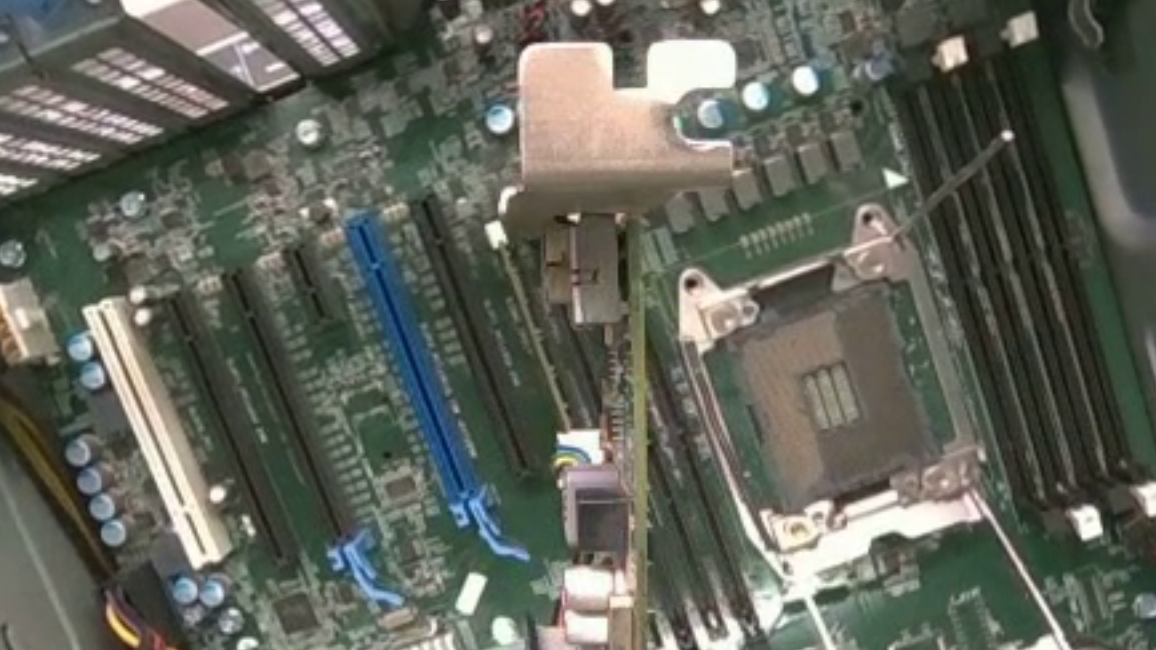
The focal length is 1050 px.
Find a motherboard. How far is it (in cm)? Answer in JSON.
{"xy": [323, 387], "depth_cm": 32.5}
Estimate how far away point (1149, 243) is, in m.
0.30
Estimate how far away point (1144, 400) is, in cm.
32.0
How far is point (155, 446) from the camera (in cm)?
31.8
